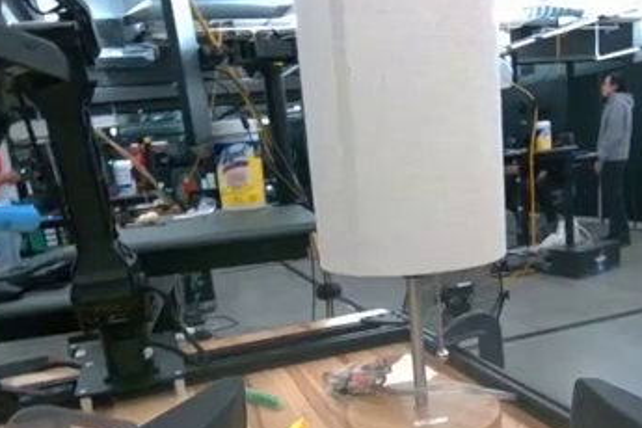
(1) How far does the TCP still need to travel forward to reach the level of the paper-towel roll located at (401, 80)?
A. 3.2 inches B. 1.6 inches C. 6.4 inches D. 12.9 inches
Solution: D. 12.9 inches
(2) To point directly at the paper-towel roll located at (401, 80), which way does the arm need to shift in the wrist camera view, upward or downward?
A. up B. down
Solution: A. up
